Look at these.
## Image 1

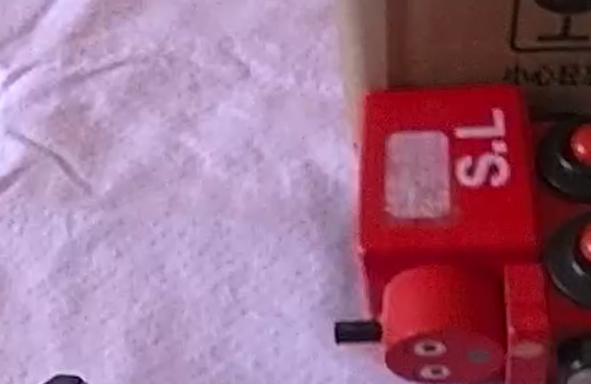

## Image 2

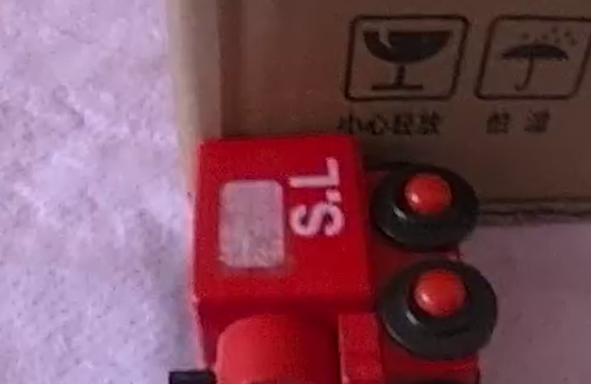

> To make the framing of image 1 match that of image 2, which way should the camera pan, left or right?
right
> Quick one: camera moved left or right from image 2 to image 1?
left
